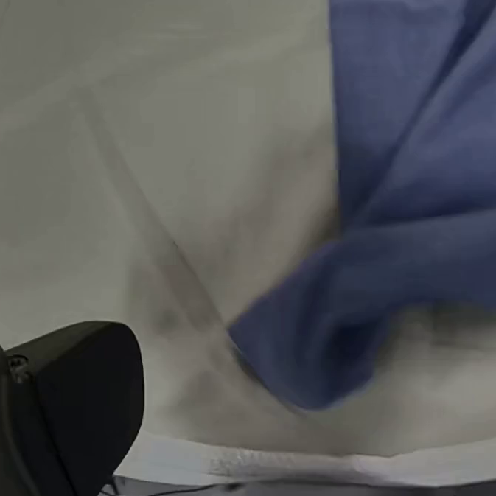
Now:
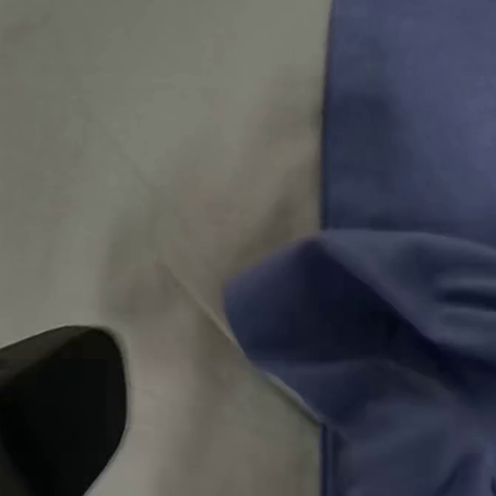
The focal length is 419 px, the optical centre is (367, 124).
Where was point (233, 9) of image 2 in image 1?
out of view
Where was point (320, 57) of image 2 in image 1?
out of view
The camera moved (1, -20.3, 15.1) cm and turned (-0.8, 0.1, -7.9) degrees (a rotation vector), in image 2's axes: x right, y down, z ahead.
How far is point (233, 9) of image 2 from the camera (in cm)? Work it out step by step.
Same point in image 1: out of view, so can't triangulate
Estimated depth ≈ 18.5 cm
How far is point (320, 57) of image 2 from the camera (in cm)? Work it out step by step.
Same point in image 1: out of view, so can't triangulate
Estimated depth ≈ 17.4 cm
